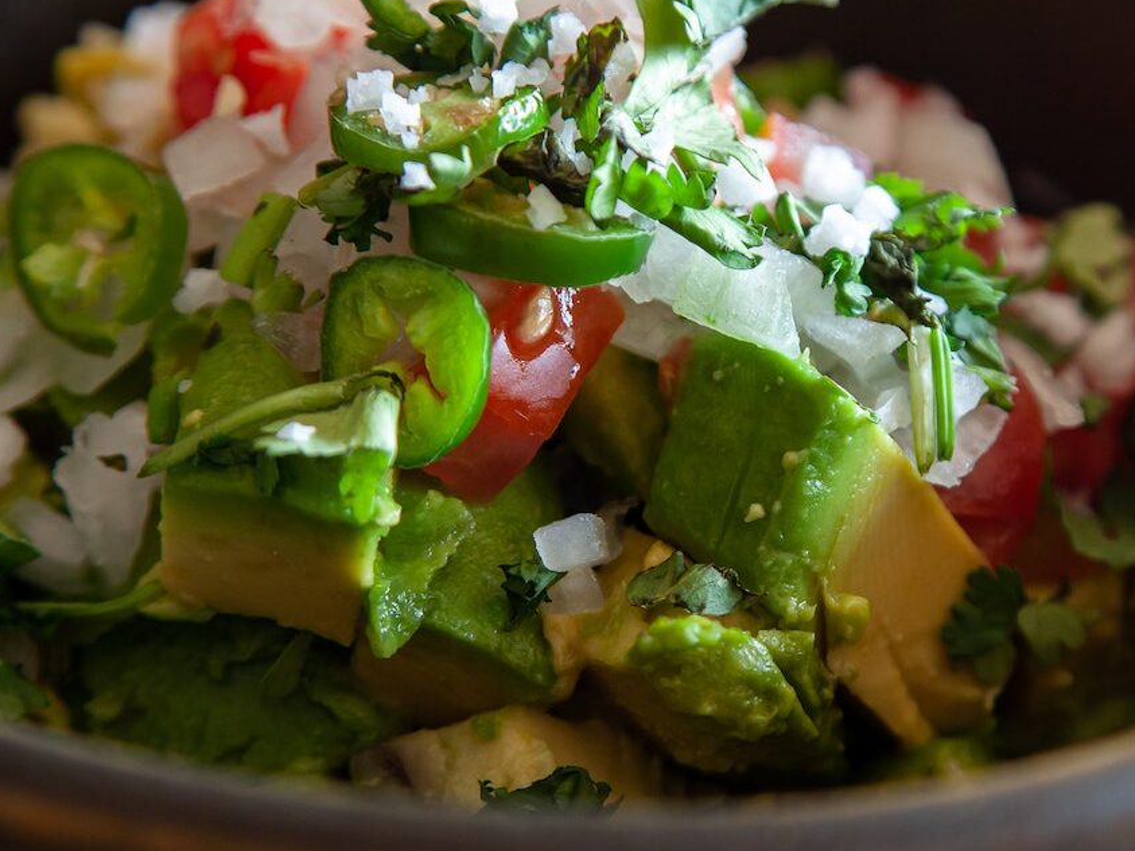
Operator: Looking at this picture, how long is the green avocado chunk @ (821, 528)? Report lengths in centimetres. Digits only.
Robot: 3.6
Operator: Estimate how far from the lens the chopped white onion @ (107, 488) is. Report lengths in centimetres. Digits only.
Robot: 28.8
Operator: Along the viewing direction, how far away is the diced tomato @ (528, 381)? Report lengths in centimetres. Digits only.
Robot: 27.9
